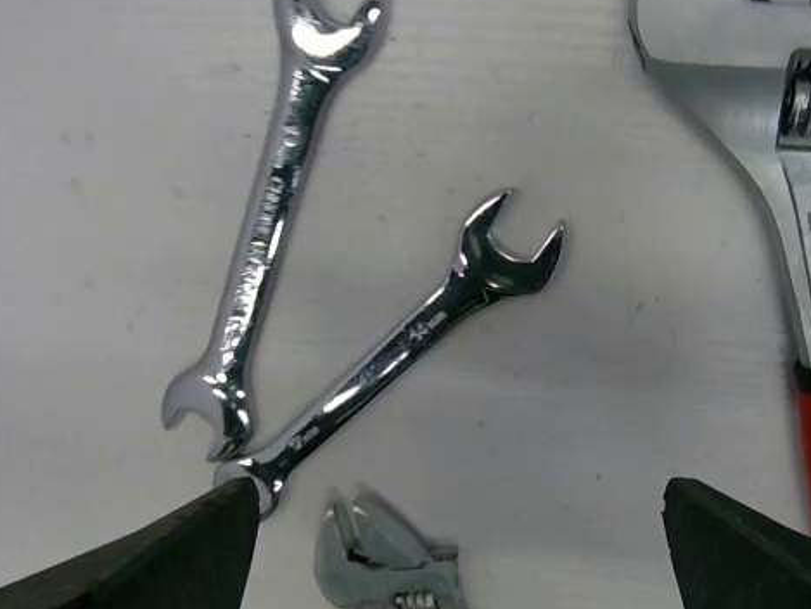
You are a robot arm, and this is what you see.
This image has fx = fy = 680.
(1) Pulling a string tight with the small wrench @ 322,47 as the anchor and the red-handled adjustable wrench @ 801,85 as the far end, which way does it stretch in the image, right or left?
Solution: right
(2) With the camera turning rightward, would whatever is at the centre of the current view leave the shot later or earlier than the red-handled adjustable wrench @ 801,85?
Solution: earlier
